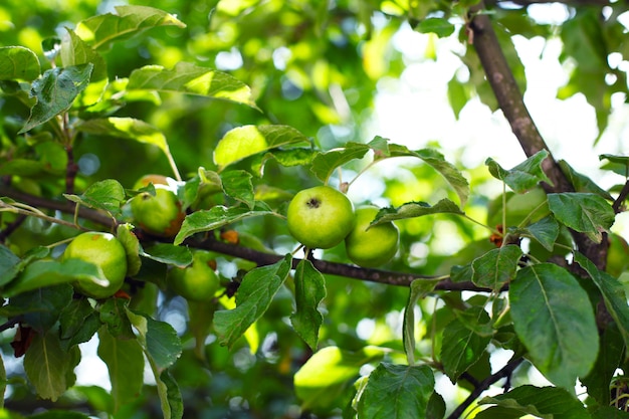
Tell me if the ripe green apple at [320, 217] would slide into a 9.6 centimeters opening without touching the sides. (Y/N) Y
